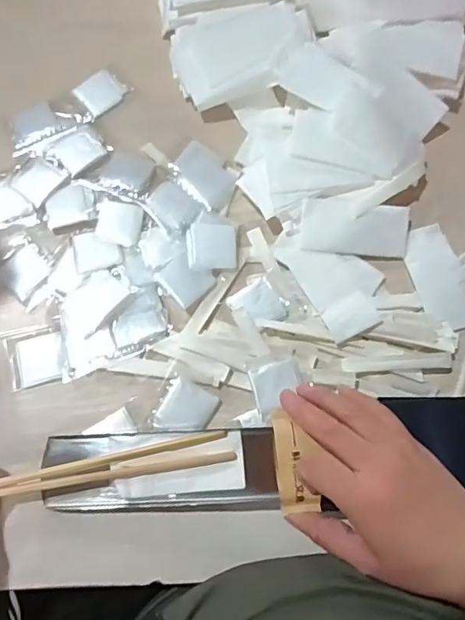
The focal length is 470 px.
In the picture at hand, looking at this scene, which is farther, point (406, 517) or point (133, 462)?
point (133, 462)

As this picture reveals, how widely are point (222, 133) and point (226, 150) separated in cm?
2.0

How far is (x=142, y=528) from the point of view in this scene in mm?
400

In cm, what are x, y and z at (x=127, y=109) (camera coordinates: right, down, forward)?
(-10.1, -19.3, 44.3)

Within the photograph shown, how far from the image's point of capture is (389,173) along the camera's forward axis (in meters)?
0.426

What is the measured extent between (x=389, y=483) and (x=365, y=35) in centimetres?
40.1

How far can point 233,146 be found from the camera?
0.443 meters

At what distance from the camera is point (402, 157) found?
0.426 m

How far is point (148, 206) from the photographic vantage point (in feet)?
1.351

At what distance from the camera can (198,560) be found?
395mm

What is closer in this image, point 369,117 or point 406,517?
point 406,517

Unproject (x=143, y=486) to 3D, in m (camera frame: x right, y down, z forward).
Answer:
(-0.067, 0.133, 0.351)

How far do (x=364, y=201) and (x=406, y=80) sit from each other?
0.427 ft

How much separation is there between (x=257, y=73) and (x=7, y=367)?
1.107 feet

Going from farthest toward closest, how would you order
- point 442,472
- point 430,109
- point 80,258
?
point 430,109, point 80,258, point 442,472

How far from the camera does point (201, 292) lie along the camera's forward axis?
403 mm

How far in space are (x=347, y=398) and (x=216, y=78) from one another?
30.3cm

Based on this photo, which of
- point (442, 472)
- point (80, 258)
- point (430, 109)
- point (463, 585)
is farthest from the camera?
point (430, 109)

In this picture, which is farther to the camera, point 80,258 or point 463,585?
point 80,258

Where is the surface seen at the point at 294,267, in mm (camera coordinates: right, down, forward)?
(54, -37, 412)

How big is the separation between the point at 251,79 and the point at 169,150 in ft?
0.320

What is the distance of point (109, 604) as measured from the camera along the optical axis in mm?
372

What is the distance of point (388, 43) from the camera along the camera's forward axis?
1.460 ft
